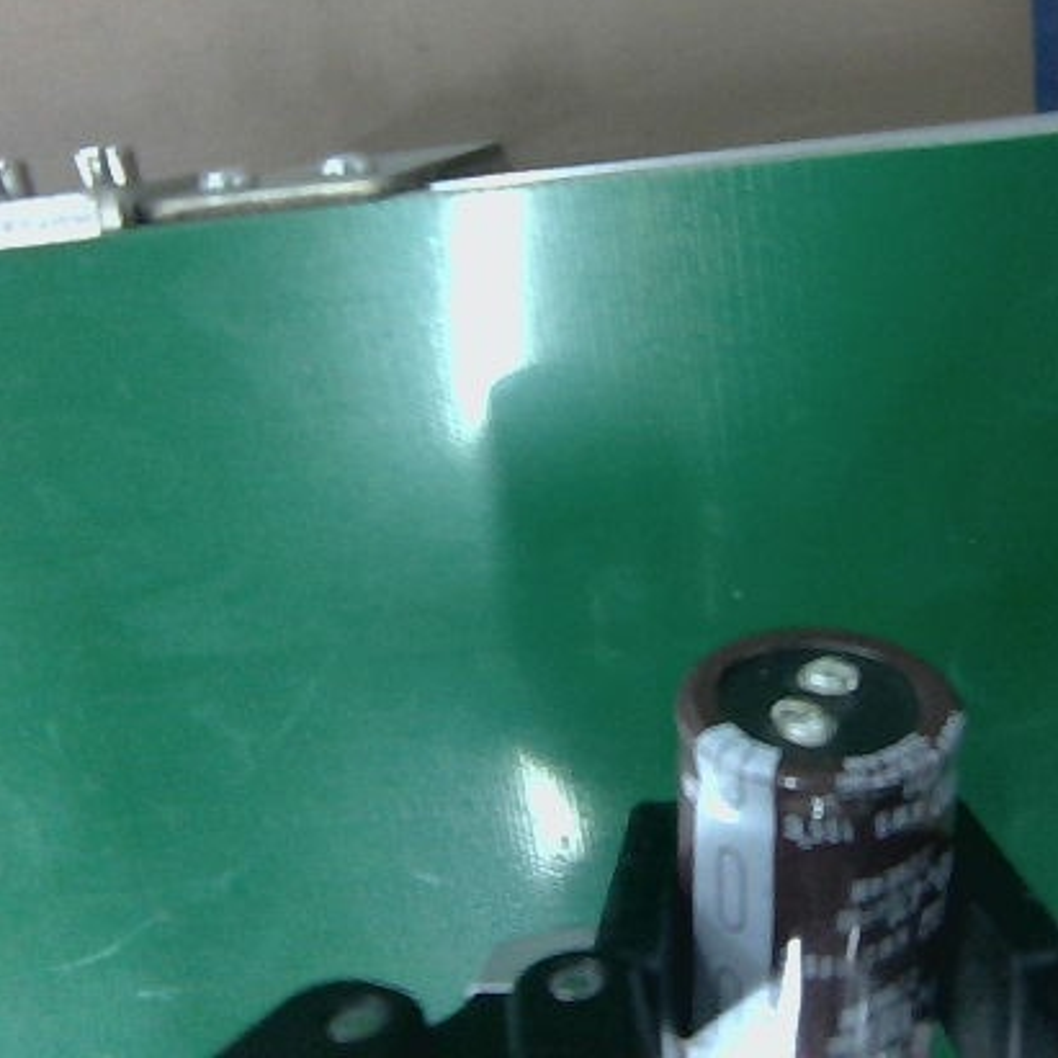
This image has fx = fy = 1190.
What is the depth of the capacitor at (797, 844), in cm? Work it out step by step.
True size: about 2.8 cm
Endpoints: (680, 844), (951, 844)
Size in pixels = 951 - 680 = 271 px
Depth = focal length * true size / size in pixels = 1190 * 2.8 / 271 = 12.3 cm
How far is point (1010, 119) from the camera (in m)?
0.21
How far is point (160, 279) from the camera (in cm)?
15.5
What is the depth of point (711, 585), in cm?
16.6
